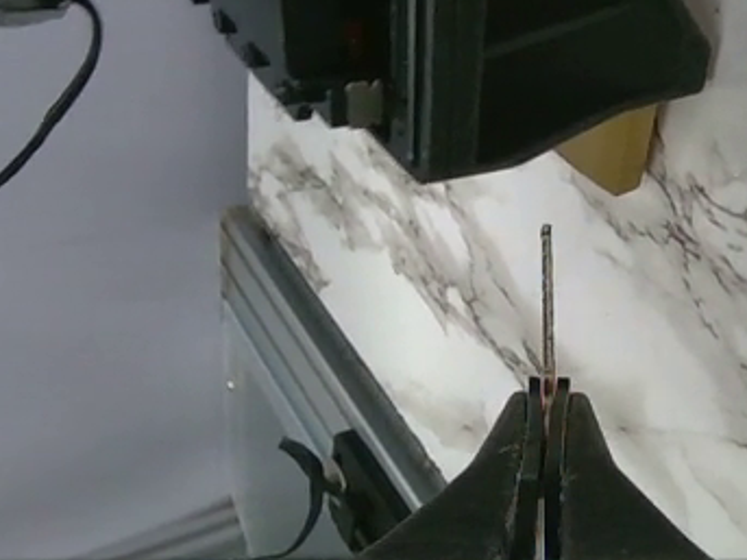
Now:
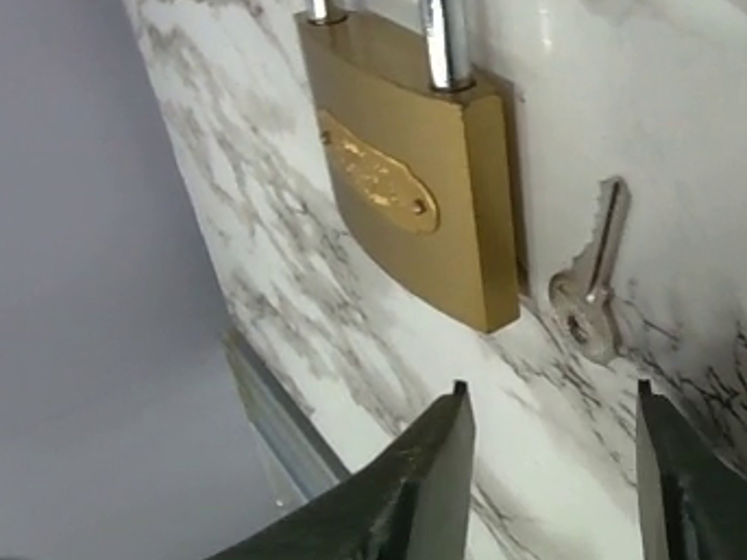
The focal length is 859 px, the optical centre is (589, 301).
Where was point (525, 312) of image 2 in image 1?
[649, 181]
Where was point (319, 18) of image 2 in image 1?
out of view
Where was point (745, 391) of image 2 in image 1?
out of view
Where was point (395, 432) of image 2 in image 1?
[437, 298]
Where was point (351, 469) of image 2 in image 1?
[356, 341]
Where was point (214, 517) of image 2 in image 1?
[163, 384]
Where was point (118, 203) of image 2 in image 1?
[174, 57]
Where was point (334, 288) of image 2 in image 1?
hidden
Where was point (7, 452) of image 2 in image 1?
out of view
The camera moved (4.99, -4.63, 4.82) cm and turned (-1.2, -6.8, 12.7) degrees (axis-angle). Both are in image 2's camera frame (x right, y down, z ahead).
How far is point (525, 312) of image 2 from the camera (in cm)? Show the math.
Match in image 1: (649, 181)
Lens distortion: small
With the camera's turn undone = (649, 181) rotated by (1.2, 6.8, -12.7) degrees = (722, 139)
Parallax in x = 722 - 525 = 197 px
Pixels from centre = 722 - 589 = 133 px
Depth = (focal length × move right - pixels from centre × move ahead) / parallax = (859 × 4.99 - 133 × 4.82) / 197 = (4286.41 - 641.06) / 197 = 3645.35 / 197 = 18.5 cm
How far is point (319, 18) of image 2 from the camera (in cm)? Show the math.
Match in image 1: out of view, so can't triangulate
Estimated depth ≈ 18.0 cm
